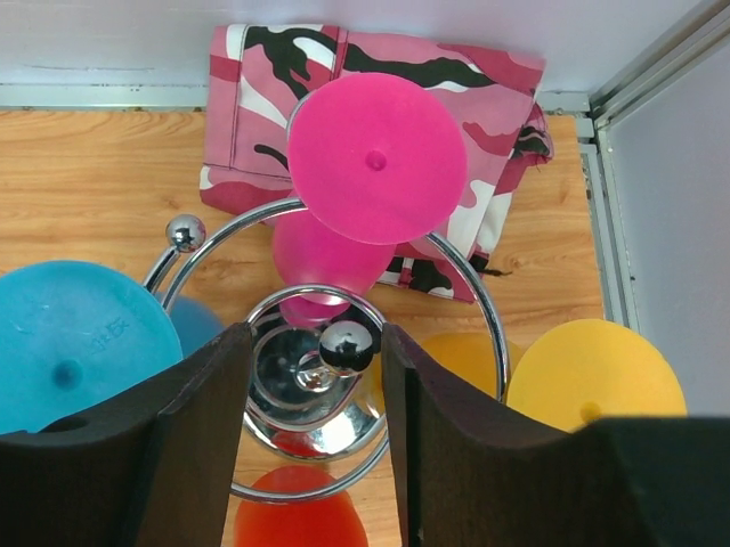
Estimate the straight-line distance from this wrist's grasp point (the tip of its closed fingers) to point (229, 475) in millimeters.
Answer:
47

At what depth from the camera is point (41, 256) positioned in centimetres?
39.4

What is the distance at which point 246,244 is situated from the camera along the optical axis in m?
0.427

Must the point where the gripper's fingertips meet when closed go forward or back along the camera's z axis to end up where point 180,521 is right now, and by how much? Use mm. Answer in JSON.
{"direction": "back", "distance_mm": 66}

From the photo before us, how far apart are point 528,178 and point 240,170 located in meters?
0.278

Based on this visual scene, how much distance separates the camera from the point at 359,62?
15.13 inches

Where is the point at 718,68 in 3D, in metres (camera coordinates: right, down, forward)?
(0.296, -0.172, 0.427)

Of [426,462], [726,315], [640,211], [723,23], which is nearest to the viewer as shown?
[426,462]

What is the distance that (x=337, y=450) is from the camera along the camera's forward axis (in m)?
0.402

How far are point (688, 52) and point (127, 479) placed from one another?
0.527 meters

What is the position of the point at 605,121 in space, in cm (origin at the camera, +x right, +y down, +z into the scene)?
(25.8, -16.5, 54.3)

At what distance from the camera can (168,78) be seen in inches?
17.57

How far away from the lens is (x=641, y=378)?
20.5 centimetres

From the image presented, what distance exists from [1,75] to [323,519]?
465mm

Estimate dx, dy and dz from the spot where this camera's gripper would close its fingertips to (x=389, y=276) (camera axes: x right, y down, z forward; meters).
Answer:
(0.036, -0.016, 0.283)

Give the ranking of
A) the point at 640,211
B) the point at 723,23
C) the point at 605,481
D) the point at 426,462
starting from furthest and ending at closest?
the point at 640,211, the point at 723,23, the point at 426,462, the point at 605,481

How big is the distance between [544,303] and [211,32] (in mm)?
378

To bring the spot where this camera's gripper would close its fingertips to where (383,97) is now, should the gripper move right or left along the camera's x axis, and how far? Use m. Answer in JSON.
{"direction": "right", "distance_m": 0.023}

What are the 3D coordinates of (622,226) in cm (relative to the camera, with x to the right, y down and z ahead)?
(27.6, -5.1, 54.4)

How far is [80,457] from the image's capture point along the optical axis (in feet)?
0.162

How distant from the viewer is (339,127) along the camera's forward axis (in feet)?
0.661

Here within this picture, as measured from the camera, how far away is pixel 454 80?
1.328 feet

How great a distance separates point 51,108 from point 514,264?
449 millimetres

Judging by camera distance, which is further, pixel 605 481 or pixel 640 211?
pixel 640 211

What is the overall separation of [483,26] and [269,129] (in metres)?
0.202

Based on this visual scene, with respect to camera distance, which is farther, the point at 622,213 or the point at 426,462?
the point at 622,213

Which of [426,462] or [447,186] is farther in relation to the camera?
[447,186]
